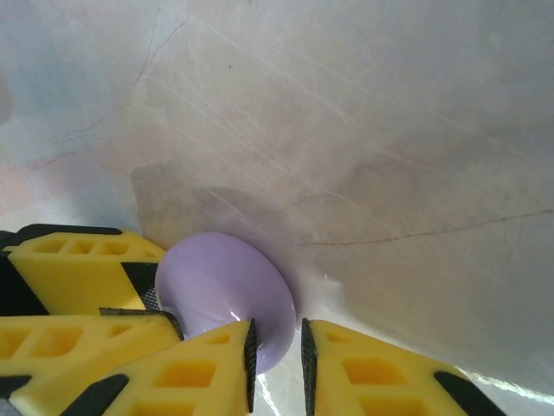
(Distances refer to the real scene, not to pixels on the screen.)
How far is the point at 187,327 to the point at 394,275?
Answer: 6.4 centimetres.
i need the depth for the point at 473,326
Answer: 7.5 centimetres.
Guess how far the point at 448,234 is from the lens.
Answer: 7.0 centimetres.
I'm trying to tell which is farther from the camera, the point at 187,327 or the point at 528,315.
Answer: The point at 187,327.
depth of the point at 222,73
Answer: 8.6 centimetres.
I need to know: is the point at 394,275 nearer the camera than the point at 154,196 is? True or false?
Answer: True.
